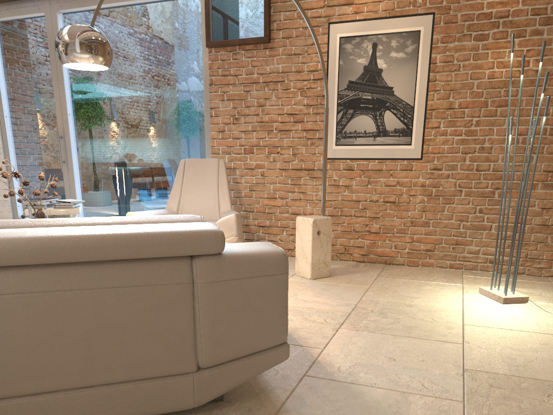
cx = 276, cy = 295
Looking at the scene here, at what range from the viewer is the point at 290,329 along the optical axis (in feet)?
9.20

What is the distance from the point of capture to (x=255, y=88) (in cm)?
463

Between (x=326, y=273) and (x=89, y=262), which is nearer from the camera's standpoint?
(x=89, y=262)

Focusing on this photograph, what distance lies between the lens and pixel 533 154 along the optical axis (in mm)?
3948

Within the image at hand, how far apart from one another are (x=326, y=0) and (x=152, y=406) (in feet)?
13.2

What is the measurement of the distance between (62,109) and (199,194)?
2.30 metres

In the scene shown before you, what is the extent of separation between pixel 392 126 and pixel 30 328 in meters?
3.68

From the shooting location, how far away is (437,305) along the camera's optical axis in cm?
331

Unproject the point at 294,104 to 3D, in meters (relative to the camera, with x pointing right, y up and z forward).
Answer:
(0.17, 1.84, 4.54)

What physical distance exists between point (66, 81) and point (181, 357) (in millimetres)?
5065

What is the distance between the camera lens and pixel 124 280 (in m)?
1.59

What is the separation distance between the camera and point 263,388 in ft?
6.80

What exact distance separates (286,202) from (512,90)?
7.22 feet

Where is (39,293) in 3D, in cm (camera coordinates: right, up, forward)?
(-76, 1, 151)

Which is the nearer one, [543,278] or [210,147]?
[543,278]

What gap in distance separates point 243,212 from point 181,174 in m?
0.76

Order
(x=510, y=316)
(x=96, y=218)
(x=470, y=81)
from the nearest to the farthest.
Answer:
(x=96, y=218) → (x=510, y=316) → (x=470, y=81)

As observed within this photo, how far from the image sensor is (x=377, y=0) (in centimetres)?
407

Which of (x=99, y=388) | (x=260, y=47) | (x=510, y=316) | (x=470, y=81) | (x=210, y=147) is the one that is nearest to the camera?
(x=99, y=388)

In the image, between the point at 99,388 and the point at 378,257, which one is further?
the point at 378,257

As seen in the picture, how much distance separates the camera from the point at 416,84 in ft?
13.5

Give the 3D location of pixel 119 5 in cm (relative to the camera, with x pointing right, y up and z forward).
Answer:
(-167, 309, 502)

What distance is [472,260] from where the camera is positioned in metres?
4.33
